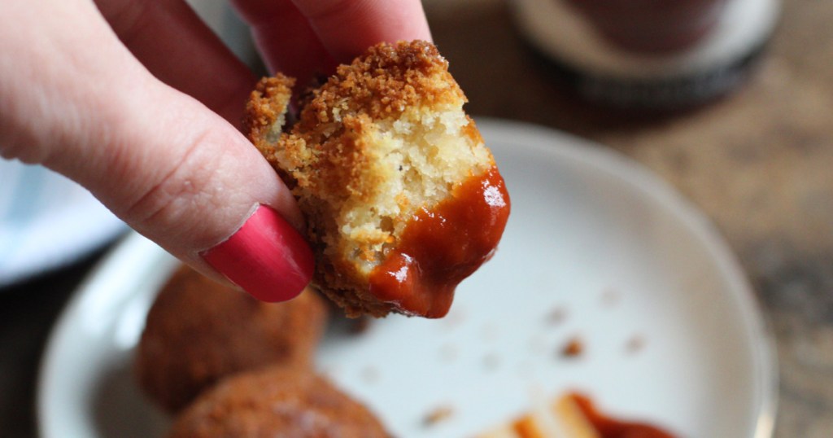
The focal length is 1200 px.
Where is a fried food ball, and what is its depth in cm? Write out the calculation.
Location: (387, 178)
Opposite edges: (337, 71), (445, 313)
Span in pixels = sqrt((445 - 337)^2 + (313 - 71)^2) = 265 px
Real span: about 3.6 cm
Distance = focal length * real span / span in pixels = 1200 * 3.6 / 265 = 16.3 cm
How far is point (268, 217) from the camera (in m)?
0.159
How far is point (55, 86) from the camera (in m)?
0.140
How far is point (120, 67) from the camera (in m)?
0.143
